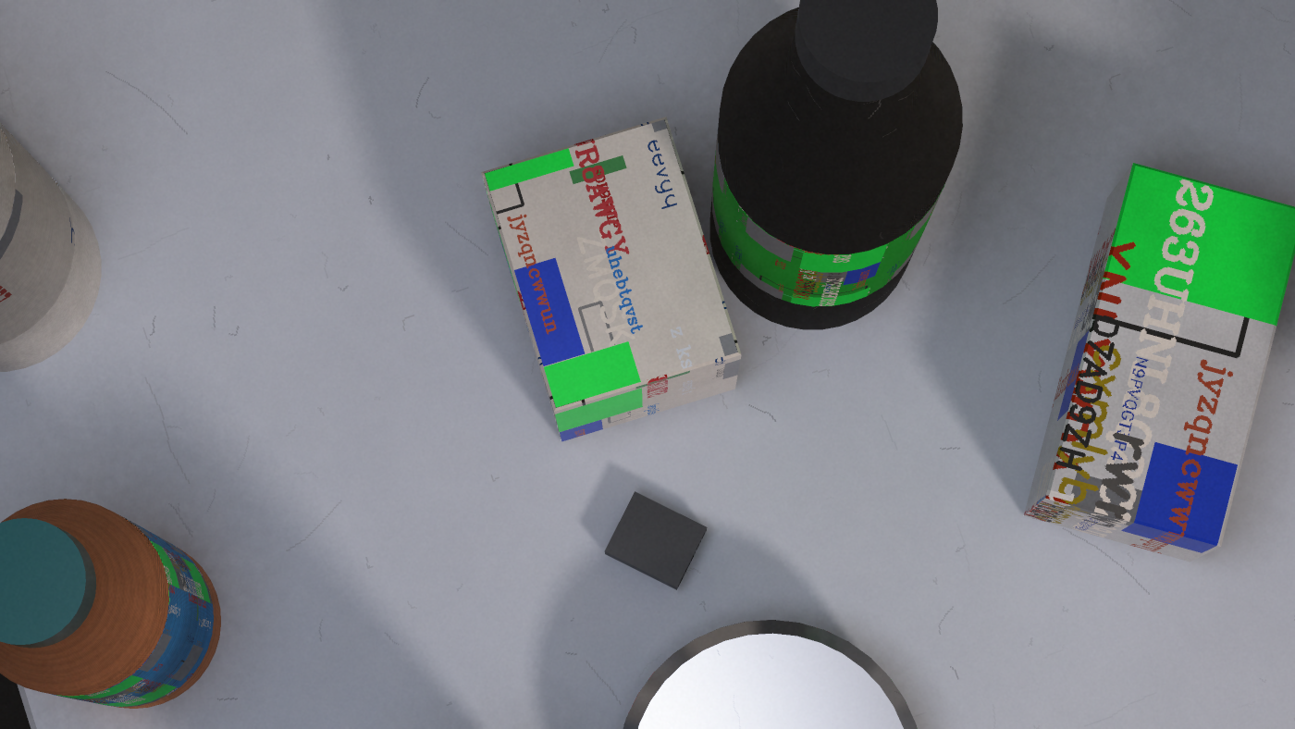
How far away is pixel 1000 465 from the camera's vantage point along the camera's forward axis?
2.750 feet

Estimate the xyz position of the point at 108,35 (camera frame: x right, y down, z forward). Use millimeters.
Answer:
(-160, -98, 859)

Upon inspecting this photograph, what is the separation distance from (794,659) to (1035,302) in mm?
133

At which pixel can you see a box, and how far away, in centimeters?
[614, 278], 78.1 centimeters

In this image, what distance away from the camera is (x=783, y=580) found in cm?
83.3

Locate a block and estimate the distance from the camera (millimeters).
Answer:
[655, 540], 825 millimeters

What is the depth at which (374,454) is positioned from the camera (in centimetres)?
83.9

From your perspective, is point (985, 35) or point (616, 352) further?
point (985, 35)

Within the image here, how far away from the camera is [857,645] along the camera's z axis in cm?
83.1

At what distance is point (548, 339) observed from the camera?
0.778 meters

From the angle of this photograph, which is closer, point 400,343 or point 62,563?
point 62,563

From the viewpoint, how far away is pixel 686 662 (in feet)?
2.608

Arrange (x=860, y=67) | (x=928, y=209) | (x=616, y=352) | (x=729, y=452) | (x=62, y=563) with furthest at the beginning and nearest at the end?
(x=729, y=452)
(x=616, y=352)
(x=928, y=209)
(x=62, y=563)
(x=860, y=67)

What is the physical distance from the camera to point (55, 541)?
0.685m

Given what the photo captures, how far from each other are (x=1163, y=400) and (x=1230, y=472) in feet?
0.088

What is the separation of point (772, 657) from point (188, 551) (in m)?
0.174

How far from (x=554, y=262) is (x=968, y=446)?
141 millimetres

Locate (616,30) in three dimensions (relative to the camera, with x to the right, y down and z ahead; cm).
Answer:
(-0.9, -9.9, 85.9)

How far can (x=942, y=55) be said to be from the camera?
0.712m
